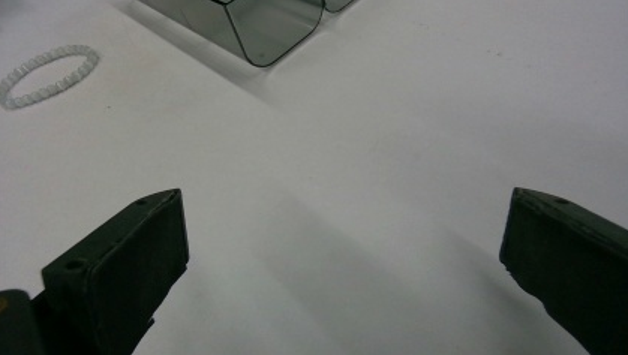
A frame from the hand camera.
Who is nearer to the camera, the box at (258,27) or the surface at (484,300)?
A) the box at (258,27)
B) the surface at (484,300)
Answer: B) the surface at (484,300)
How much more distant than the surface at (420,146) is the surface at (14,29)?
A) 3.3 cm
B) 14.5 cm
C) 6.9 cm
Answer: B) 14.5 cm
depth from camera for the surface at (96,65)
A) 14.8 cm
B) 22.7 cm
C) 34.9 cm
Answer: B) 22.7 cm
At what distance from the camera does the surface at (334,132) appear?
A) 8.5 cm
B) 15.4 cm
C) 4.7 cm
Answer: B) 15.4 cm
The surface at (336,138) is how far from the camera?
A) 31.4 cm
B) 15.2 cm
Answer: B) 15.2 cm
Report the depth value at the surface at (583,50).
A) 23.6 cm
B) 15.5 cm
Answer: B) 15.5 cm
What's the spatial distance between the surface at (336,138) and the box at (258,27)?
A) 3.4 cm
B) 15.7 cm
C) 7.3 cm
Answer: C) 7.3 cm
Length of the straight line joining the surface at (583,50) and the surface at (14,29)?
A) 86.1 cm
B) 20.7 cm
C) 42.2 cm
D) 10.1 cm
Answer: C) 42.2 cm
